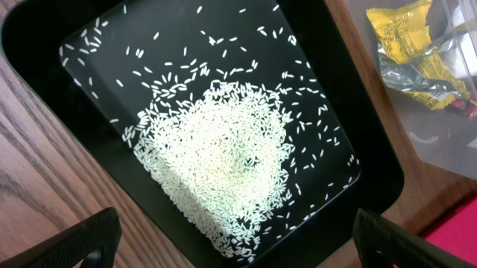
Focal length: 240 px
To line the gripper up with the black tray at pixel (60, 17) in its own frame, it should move 11.2 centimetres left and 7.2 centimetres up.
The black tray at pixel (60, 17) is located 16.5 centimetres from the end effector's fingertips.
